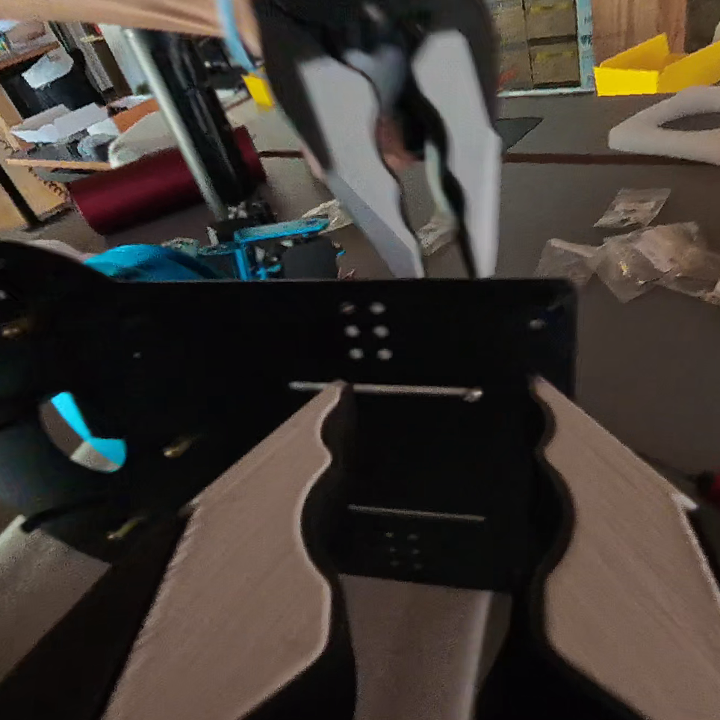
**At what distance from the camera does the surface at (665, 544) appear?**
Around 7.8 cm

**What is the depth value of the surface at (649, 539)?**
Around 7.9 cm

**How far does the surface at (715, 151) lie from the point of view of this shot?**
Around 47.0 cm

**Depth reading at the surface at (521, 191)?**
Around 53.7 cm

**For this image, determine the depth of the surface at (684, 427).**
Around 26.8 cm

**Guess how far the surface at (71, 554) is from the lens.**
Around 32.6 cm

